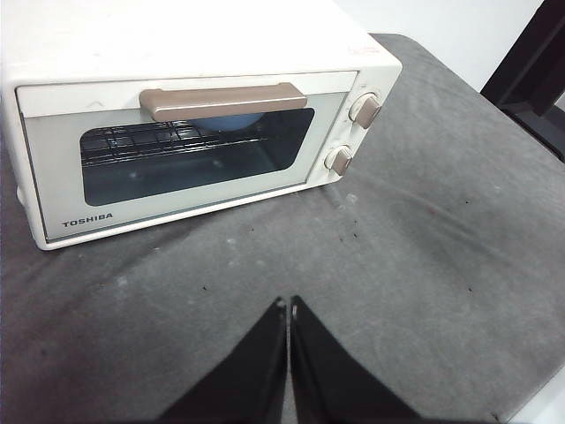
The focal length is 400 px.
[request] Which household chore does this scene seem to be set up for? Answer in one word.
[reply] Cooking
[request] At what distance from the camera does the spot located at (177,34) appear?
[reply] I'd say 32.0 centimeters.
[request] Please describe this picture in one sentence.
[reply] A white Toshiba toaster oven with a brownish handle and two knobs sits on a dark grey surface, with something blue visible inside and the tips of a dark gripper at the bottom of the view.
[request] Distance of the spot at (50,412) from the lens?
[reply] Roughly 30.5 centimeters from the viewpoint.
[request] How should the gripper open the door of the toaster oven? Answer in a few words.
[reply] Pull the handle outward and down.
